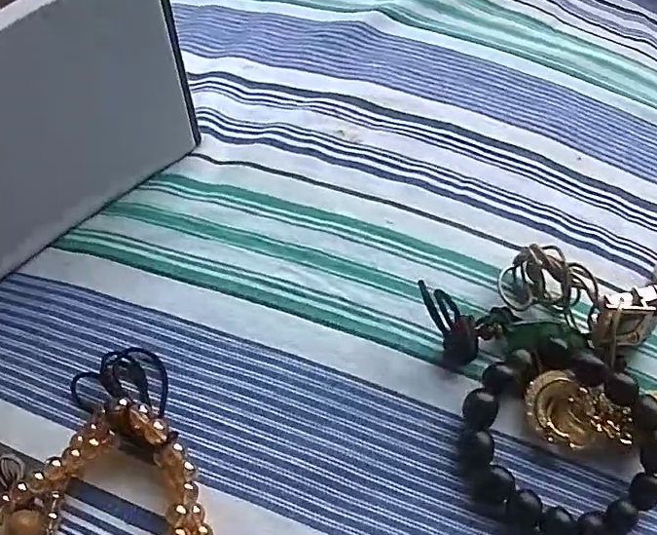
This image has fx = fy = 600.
The 3D distance between pixel (63, 409) and pixel (222, 135) comes to 13.8 cm.
Of pixel (583, 315) and pixel (222, 135), the camera is farther from pixel (222, 135).
The camera sees pixel (146, 332) at a depth of 20.3 cm.
In this photo, of pixel (63, 409) and pixel (587, 57), the more distant one is pixel (587, 57).
Of pixel (514, 533) and pixel (162, 40), the camera is closer to pixel (514, 533).
distance from pixel (587, 57) to pixel (583, 315) is roughly 18.0 cm
